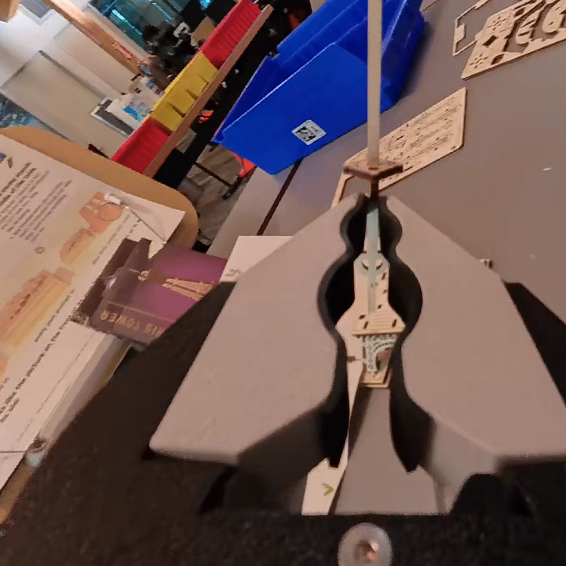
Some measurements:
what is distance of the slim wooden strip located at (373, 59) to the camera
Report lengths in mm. It's 125 mm away.
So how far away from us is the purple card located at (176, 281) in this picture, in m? The purple card located at (176, 281) sits about 0.438 m away.
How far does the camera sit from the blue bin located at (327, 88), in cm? It's roughly 50.9 cm from the lens.
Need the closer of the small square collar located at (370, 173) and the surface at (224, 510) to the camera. Should be the surface at (224, 510).
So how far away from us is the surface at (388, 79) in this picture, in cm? Close to 47.6 cm.
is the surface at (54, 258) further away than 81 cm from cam No
